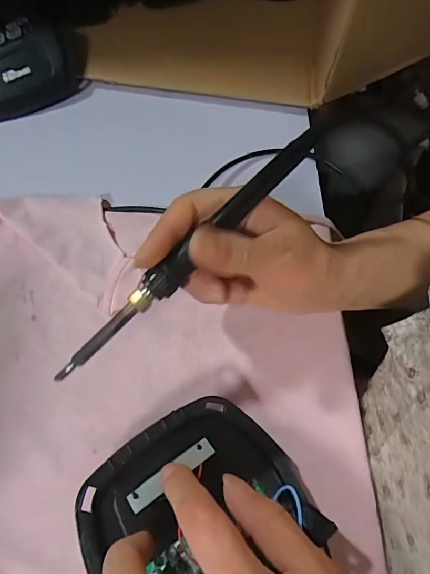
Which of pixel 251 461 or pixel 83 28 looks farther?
pixel 83 28

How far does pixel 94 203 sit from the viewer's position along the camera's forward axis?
35.6 cm

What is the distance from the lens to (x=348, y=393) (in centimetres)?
28.8

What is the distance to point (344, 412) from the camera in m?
0.280

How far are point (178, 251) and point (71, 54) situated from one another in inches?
14.60

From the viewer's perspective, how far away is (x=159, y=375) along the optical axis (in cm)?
28.9

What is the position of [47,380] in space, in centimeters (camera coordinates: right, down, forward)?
(-11.6, 6.5, 28.2)

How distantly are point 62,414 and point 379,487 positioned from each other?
21.3 centimetres

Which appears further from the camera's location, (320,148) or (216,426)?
(320,148)

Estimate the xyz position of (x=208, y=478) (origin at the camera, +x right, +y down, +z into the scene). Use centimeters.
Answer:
(-0.4, 11.6, 24.8)

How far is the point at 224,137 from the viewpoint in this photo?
1.598ft

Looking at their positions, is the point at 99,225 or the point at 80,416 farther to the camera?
the point at 99,225

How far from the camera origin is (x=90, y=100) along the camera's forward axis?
45.3 cm

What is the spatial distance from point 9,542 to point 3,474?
3.7 cm

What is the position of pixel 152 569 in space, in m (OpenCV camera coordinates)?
(-0.034, 0.155, 0.223)

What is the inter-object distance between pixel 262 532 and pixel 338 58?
38.8 centimetres

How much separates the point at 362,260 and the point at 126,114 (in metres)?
0.334

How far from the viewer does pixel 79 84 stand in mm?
448

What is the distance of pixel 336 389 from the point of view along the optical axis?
0.289 metres

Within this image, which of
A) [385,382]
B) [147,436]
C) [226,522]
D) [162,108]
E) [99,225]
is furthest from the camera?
[162,108]

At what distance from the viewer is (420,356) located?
0.747 feet

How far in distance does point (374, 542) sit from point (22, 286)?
29.8cm

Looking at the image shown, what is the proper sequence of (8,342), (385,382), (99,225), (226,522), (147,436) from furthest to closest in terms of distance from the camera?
(99,225)
(8,342)
(385,382)
(147,436)
(226,522)
